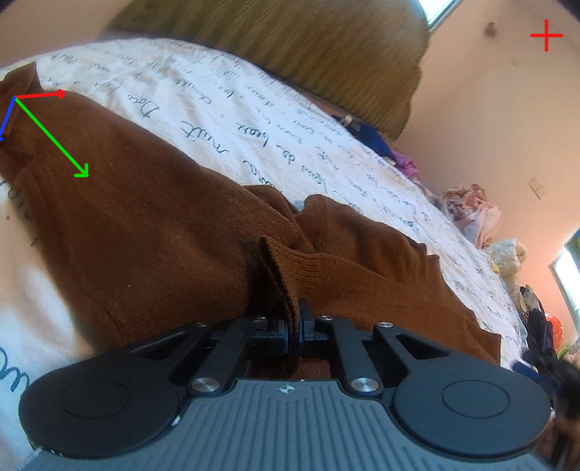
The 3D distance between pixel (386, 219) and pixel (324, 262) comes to 23.5cm.
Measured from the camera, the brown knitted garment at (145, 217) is 11.3cm away.
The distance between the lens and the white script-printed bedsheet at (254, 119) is 27.2cm.
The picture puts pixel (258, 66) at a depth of 81.8cm.
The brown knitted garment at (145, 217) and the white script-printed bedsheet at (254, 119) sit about 19.9cm from each other.
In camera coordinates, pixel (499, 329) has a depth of 43.4cm.
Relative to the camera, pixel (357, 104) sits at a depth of 136.8cm.
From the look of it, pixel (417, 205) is 49.9cm from the camera.
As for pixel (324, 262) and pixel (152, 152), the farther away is pixel (324, 262).
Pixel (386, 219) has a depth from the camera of 36.2cm.
